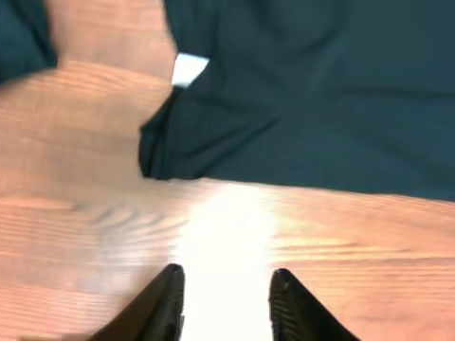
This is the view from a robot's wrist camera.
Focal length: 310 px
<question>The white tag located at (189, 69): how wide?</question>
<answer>About 3.0 cm</answer>
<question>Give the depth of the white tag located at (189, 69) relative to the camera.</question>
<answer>About 33.6 cm</answer>
